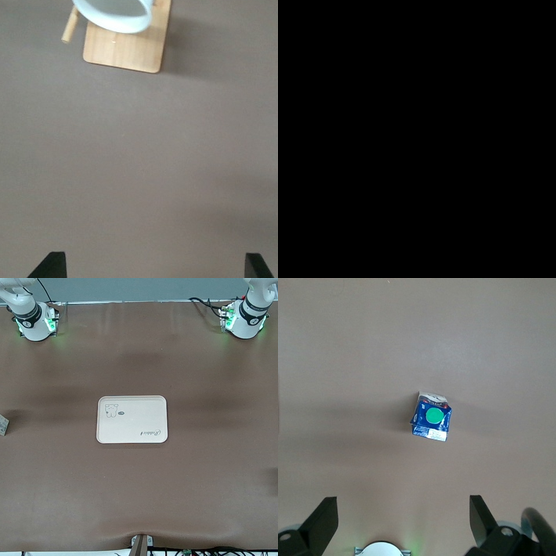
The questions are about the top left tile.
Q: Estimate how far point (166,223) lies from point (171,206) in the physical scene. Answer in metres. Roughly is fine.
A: approx. 0.04 m
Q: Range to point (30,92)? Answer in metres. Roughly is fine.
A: approx. 0.68 m
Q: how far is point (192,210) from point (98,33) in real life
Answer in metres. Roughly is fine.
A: approx. 0.42 m
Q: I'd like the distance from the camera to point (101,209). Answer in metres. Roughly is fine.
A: approx. 0.67 m
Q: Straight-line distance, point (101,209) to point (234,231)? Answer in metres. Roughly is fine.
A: approx. 0.29 m
